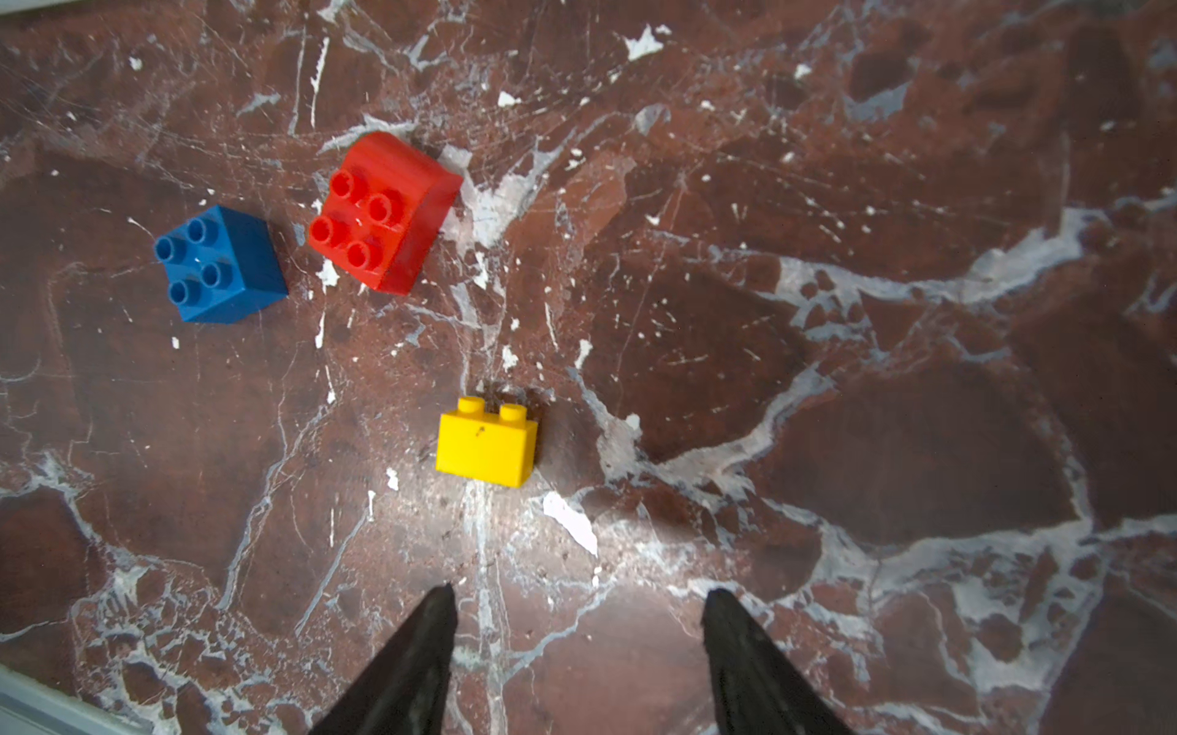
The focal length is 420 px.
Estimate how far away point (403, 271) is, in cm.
15.1
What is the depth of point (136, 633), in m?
0.20
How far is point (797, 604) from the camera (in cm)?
14.1
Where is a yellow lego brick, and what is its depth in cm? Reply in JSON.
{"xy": [485, 448], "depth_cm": 14.2}
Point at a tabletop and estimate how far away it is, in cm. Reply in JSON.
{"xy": [485, 528], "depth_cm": 16.1}
